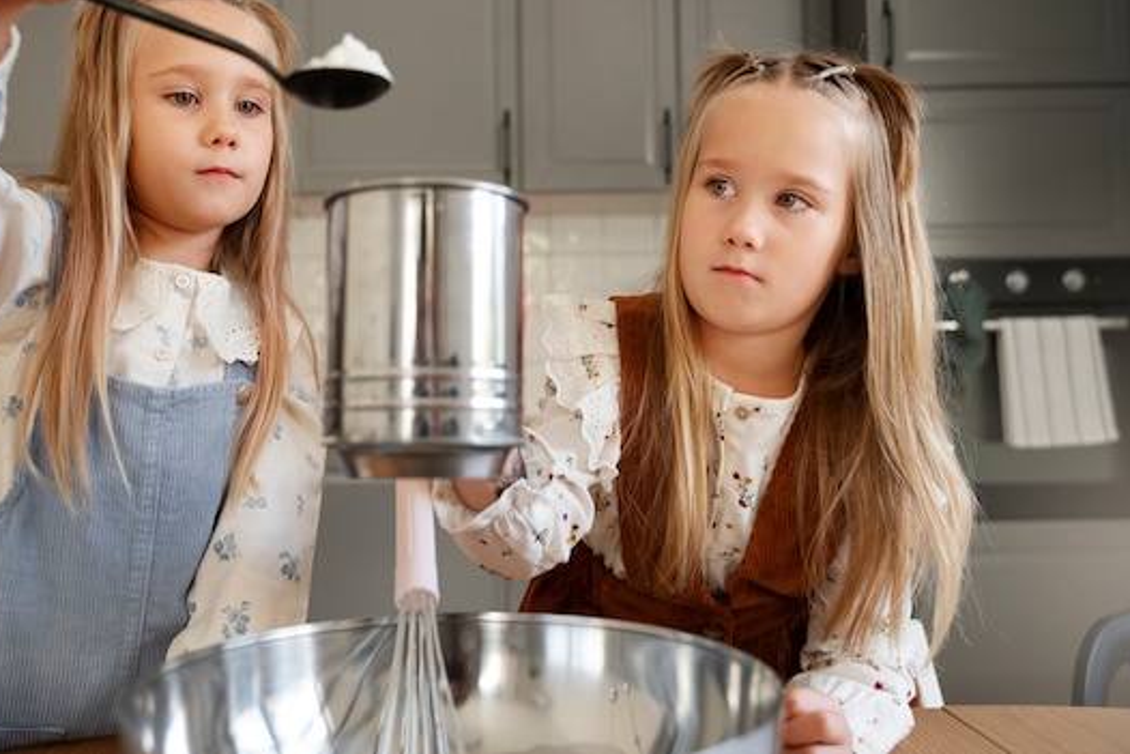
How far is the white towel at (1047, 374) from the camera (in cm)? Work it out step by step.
Endpoints: (1055, 317), (1055, 447)
Actual size ≈ 23.6 cm
Size in the image = 447 − 317 = 130 px
Focal length ≈ 1130 px
Distance = focal length × actual size / size in the image = 1130 × 23.6 / 130 = 205.1 cm
